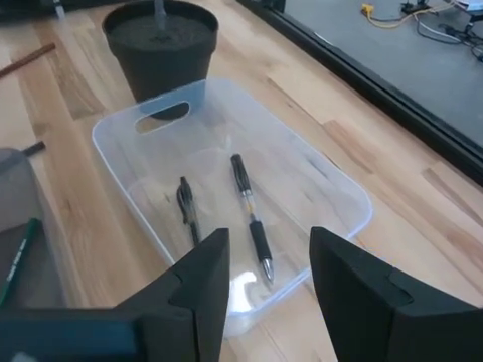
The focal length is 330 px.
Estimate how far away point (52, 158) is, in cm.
34.0
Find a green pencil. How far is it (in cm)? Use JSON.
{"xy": [16, 261], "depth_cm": 25.9}
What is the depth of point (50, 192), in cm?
31.2
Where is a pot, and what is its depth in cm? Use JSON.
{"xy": [160, 40], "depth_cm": 34.1}
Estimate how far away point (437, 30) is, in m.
2.548
